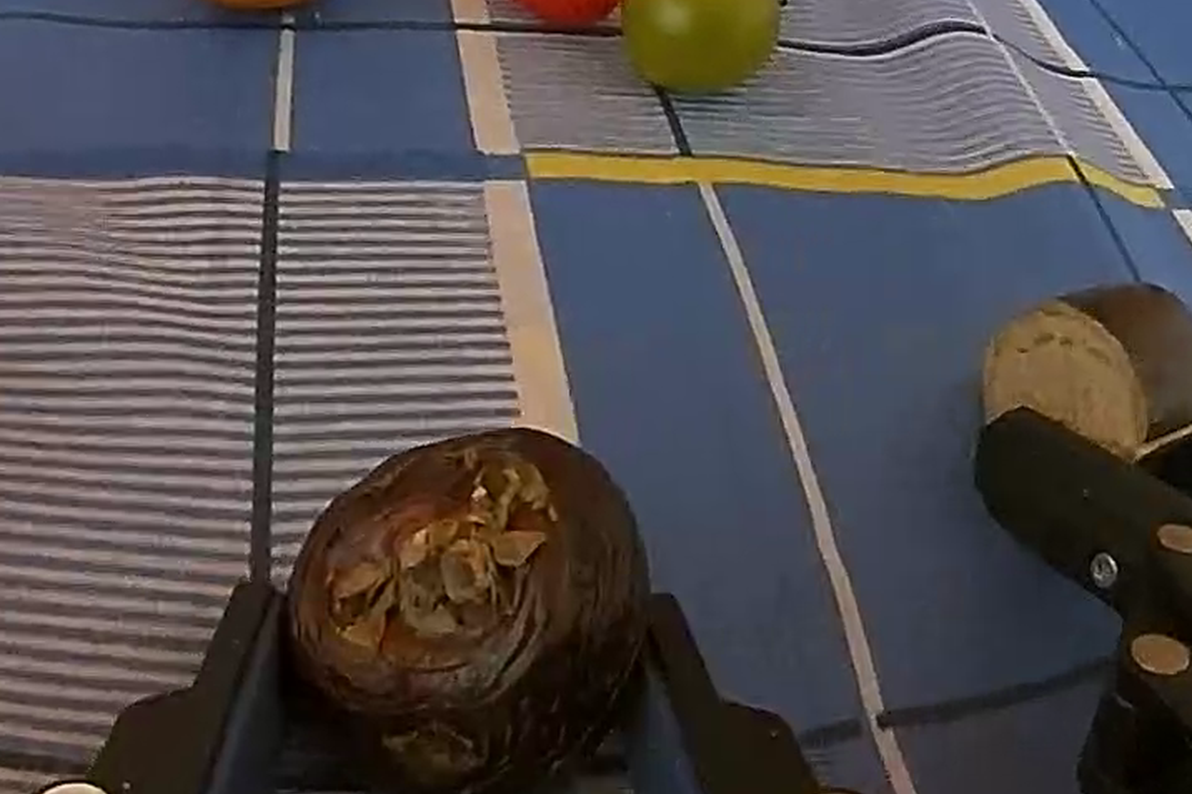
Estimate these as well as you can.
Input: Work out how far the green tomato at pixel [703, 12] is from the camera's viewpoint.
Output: Roughly 18.7 cm.
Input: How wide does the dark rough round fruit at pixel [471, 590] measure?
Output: About 3.8 cm.
